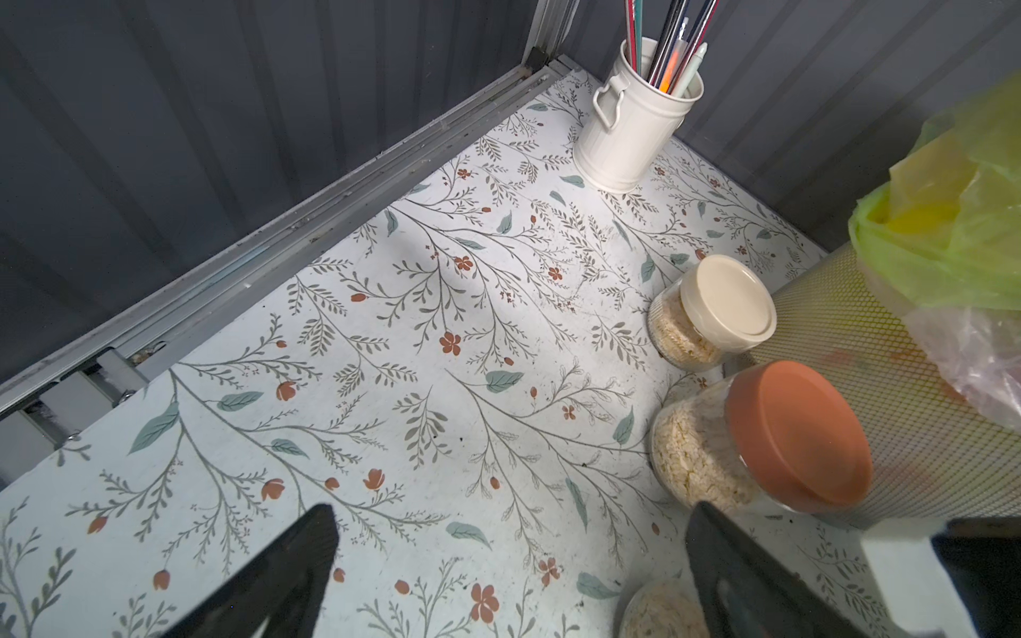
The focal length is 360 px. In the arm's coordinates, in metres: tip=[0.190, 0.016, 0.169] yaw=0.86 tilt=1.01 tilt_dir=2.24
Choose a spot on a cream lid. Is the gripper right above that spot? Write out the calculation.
Cream lid: pixel (725, 297)
Where the gripper would land: (438, 528)
Offset right in the picture ≈ 0.212 m
Offset up in the picture ≈ 0.156 m
Picture right, in the arm's axes = (cos(yaw), sin(yaw)) = (cos(0.86), sin(0.86)) = (0.652, 0.758)
Picture up, in the arm's axes = (-sin(yaw), cos(yaw)) = (-0.758, 0.652)
Move = offset right × picture right + offset up × picture up = 0.212 × (0.652, 0.758) + 0.156 × (-0.758, 0.652) = (0.020, 0.262) m
Goal = tip + move = (0.190, 0.016) + (0.020, 0.262) = (0.210, 0.278) m
Length of the move = √(0.020² + 0.262²) = 0.263 m
Lined up (within 0.02 m)? 0.263 ≥ 0.02, so no
